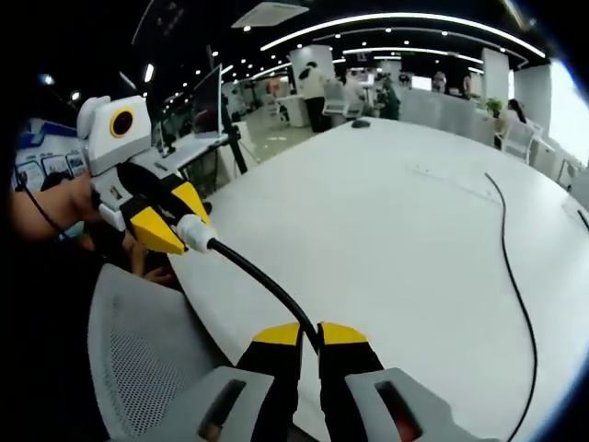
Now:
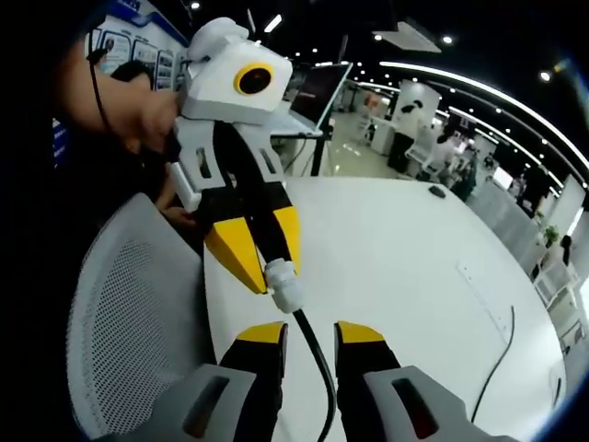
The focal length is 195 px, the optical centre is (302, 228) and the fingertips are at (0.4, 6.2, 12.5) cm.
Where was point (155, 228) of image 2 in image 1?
[132, 286]
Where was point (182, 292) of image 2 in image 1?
[181, 329]
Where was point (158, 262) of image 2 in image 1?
[148, 311]
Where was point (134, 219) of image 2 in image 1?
[112, 286]
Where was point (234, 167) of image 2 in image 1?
[138, 185]
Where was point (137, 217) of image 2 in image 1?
[114, 283]
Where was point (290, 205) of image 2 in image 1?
[184, 182]
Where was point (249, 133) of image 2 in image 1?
[141, 158]
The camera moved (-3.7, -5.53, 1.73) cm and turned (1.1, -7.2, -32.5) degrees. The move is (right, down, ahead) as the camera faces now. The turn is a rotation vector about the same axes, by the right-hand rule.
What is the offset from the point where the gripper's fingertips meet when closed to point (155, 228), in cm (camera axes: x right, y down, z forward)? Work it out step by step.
Same point in image 1: (132, 286)
Lens distortion: too large to triangulate
Estimated depth ≈ 21.7 cm
Right of the camera ≈ -20.8 cm
Down from the camera ≈ 0.0 cm
From the fingertips = (right, down, depth) − fingertips = (-20.8, 0.0, 21.7) − (0.4, 6.2, 12.5) = (-21.2, -6.2, 9.2) cm
Would the fingertips close on that exact spot? no
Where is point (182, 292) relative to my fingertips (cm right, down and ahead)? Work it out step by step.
Same point in image 1: (181, 329)
Lens distortion: too large to triangulate
Estimated depth ≈ 23.6 cm
Right of the camera ≈ -17.6 cm
Down from the camera ≈ 9.3 cm
From the fingertips = (right, down, depth) − fingertips = (-17.6, 9.3, 23.6) − (0.4, 6.2, 12.5) = (-18.0, 3.1, 11.1) cm
Would the fingertips close on that exact spot? no
